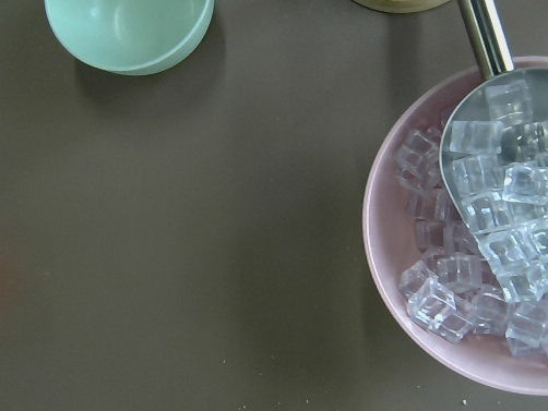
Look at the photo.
Question: Depth of the surface at (395, 348) from the viewer? Give it in millimetres. Format: JSON
Answer: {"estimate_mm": 389}

Question: What is the depth separation between the surface at (516, 124) and the surface at (186, 45), the farther of the two? Give it in millimetres. Format: JSON
Answer: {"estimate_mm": 83}

Question: Tell me: the surface at (427, 106) or the surface at (194, 85), which is nearer the camera? Format: JSON
Answer: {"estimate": "surface at (427, 106)"}

Question: What distance is the surface at (421, 357) from the camera at? Give it in millimetres. Format: JSON
Answer: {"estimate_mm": 385}

Question: Any idea how far the surface at (186, 45) is from the surface at (243, 391)? Give it in millimetres. Format: JSON
Answer: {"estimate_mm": 275}

